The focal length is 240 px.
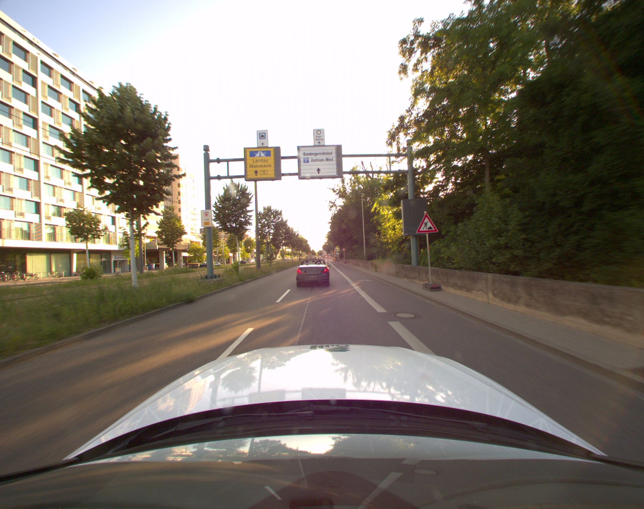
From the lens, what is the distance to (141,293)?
7212 millimetres

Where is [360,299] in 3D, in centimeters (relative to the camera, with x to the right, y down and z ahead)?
(118, 158, 834)

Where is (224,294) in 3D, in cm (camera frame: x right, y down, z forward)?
(-435, 172, 1024)

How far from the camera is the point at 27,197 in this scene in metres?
31.2

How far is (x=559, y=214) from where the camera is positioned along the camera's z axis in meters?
6.82

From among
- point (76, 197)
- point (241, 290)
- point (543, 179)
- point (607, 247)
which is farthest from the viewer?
point (76, 197)

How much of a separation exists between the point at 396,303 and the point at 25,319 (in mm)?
8984

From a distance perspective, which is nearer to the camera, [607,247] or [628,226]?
[628,226]

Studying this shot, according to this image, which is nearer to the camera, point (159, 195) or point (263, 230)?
point (159, 195)

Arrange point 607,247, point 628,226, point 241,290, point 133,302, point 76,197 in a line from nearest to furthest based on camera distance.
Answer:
1. point 628,226
2. point 607,247
3. point 133,302
4. point 241,290
5. point 76,197

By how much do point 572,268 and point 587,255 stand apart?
127 cm

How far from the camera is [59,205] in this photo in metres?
34.9

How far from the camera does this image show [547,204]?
6492mm

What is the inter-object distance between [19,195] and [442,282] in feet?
160

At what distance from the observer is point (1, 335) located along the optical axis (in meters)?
3.89

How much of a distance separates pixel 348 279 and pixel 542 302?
10.7 m

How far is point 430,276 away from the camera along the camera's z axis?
9868 millimetres

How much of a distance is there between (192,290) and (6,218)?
39612 mm

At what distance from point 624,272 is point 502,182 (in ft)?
12.4

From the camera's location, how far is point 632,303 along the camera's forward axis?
3429 millimetres

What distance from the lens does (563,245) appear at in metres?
6.09

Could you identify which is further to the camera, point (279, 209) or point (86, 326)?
point (279, 209)

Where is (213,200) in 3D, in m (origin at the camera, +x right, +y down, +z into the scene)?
(-8.20, -3.71, 17.40)
